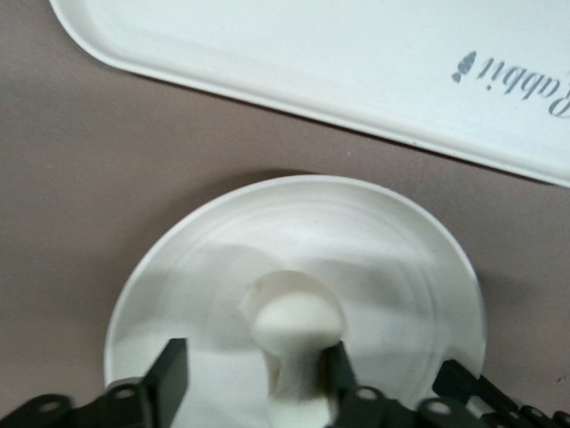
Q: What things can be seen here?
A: There is a white round plate, a pale mushroom-shaped object, a white tray with grey lettering, black gripper parts and a brownish surface.
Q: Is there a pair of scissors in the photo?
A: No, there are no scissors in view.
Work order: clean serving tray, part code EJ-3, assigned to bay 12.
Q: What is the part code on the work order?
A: The part code is EJ-3.
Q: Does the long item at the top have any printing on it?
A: Yes, it has grey lettering printed on it.
Q: How far does the tray seen at (356, 44) lie from the point of view of this shot?
A: 188 millimeters
